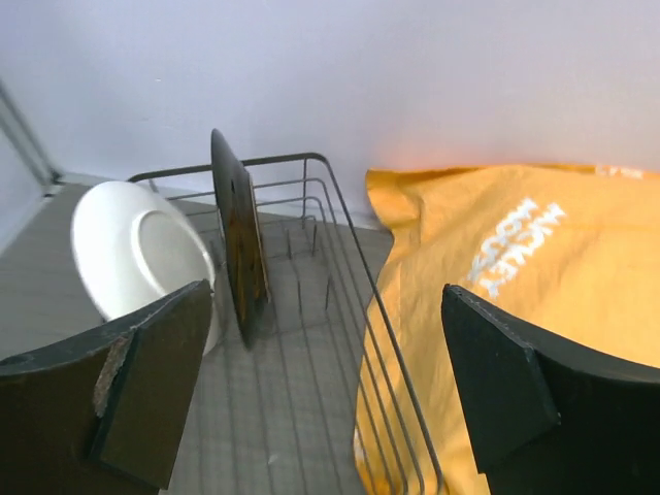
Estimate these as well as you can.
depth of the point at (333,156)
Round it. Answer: 22 inches
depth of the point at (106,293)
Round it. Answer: 13 inches
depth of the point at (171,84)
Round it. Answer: 20 inches
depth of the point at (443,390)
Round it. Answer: 14 inches
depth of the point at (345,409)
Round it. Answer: 17 inches
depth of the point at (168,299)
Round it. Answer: 5 inches
